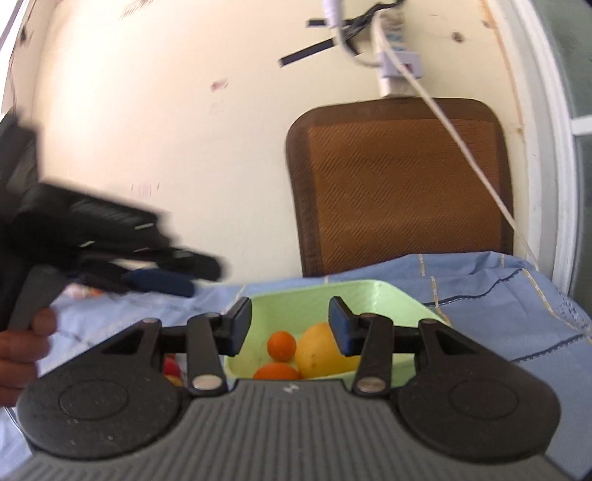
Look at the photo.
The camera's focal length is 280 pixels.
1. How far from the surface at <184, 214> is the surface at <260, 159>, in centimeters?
18.6 cm
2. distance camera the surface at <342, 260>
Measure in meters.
0.445 m
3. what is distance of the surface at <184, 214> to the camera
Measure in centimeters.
50.8 cm
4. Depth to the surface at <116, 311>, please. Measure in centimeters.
40.7 cm
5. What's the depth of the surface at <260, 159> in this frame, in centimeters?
45.5 cm
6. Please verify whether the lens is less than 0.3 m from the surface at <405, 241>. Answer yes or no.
No
